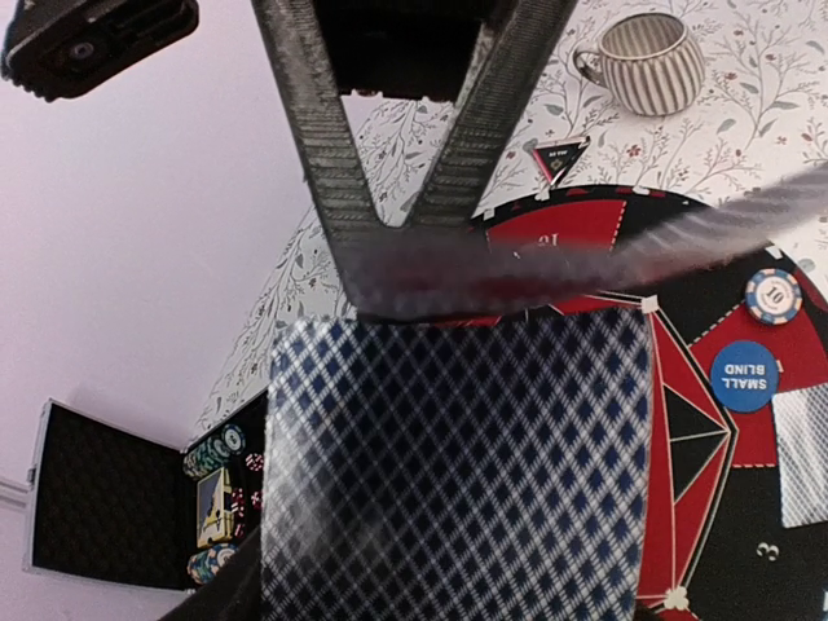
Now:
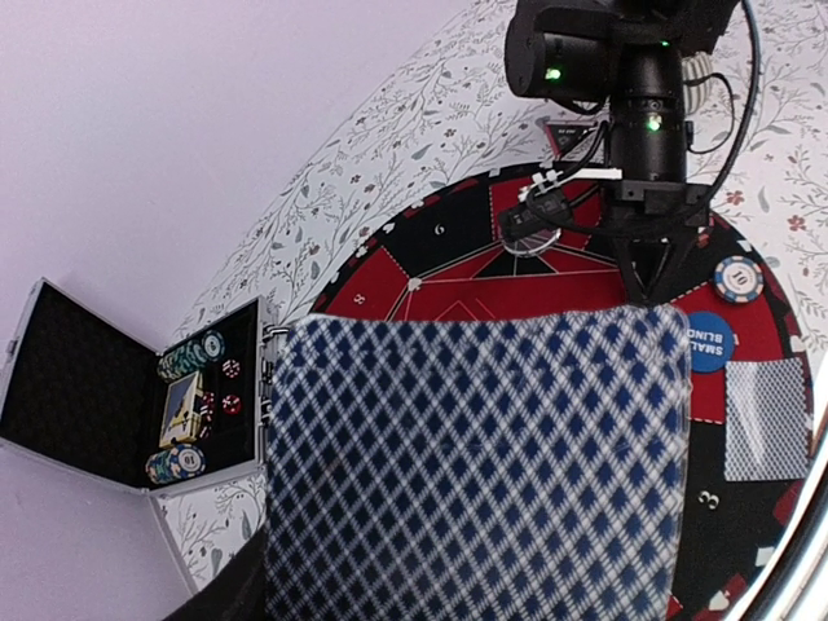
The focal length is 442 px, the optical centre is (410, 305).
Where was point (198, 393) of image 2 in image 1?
[227, 490]
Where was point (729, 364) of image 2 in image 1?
[775, 397]
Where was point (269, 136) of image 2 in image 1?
[253, 210]
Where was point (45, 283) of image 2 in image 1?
[54, 404]
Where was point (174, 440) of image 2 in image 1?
[210, 540]
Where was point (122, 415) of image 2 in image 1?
[155, 521]
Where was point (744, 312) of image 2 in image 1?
[785, 334]
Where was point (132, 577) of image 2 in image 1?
out of view
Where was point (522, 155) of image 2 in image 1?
[514, 189]
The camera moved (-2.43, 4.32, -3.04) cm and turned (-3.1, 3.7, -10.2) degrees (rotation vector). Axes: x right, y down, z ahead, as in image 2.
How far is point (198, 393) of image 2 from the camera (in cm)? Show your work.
Same point in image 1: (227, 490)
Lens distortion: too large to triangulate
Estimated depth ≈ 48.6 cm
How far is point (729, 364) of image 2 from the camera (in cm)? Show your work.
Same point in image 1: (775, 397)
Lens distortion: too large to triangulate
Estimated depth ≈ 25.7 cm
